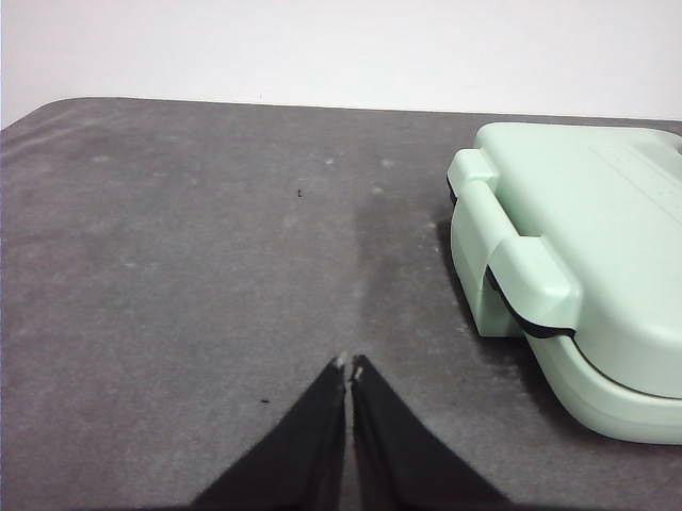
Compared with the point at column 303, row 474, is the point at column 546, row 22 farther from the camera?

yes

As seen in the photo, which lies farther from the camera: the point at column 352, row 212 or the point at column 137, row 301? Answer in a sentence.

The point at column 352, row 212 is deeper.

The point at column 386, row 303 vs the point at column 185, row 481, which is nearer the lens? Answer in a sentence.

The point at column 185, row 481 sits closer.

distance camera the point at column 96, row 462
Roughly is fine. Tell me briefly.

About 0.22 m.

